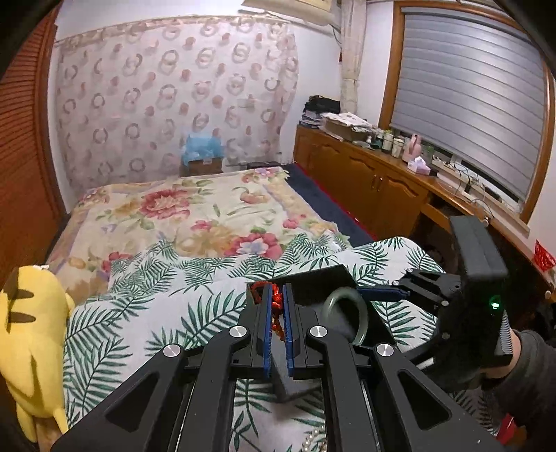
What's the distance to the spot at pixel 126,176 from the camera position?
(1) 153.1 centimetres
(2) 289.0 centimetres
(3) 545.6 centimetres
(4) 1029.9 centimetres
(1)
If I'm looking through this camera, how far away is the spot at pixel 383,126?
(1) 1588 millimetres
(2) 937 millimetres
(1)
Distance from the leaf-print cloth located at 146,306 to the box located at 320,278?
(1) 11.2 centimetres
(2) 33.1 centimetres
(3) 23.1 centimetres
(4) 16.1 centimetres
(3)
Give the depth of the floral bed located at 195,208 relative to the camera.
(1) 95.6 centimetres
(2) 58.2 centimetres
(1)
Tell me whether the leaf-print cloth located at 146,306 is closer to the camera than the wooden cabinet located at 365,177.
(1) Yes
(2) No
(1)
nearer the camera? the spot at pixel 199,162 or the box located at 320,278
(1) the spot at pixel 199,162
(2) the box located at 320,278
(2)
